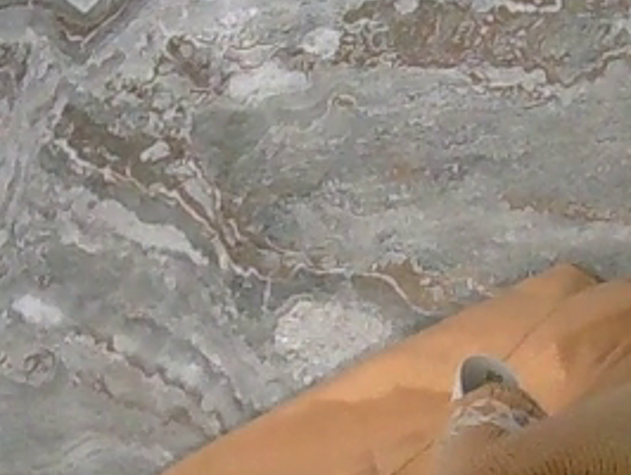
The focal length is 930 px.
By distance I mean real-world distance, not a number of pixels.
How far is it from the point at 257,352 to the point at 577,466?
0.302 m

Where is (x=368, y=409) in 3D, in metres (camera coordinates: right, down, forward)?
(0.020, 0.063, 0.339)

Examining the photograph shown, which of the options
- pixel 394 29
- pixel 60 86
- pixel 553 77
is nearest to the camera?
pixel 553 77

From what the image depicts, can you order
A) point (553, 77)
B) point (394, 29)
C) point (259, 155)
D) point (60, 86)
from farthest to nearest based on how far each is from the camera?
point (60, 86) → point (259, 155) → point (394, 29) → point (553, 77)

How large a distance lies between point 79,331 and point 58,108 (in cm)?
10.6

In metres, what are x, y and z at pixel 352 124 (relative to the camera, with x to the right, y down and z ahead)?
(0.015, -0.044, 0.365)

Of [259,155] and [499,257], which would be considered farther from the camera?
[259,155]

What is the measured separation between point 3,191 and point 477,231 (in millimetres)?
252

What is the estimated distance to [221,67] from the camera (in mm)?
404

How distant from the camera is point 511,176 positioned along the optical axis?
1.064 feet

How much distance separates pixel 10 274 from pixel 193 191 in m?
0.116

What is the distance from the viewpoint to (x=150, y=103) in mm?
425

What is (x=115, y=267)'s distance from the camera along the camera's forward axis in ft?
1.400

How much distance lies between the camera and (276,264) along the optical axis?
378 mm

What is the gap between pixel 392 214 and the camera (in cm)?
35.0

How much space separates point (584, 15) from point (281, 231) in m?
0.144

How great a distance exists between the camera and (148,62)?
16.86 inches

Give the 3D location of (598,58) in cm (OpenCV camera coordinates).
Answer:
(9.7, -6.2, 31.1)

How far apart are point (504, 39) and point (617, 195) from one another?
0.238 ft

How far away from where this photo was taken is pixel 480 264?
327 mm

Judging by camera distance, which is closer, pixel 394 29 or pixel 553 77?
pixel 553 77

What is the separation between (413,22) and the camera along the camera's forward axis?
353mm
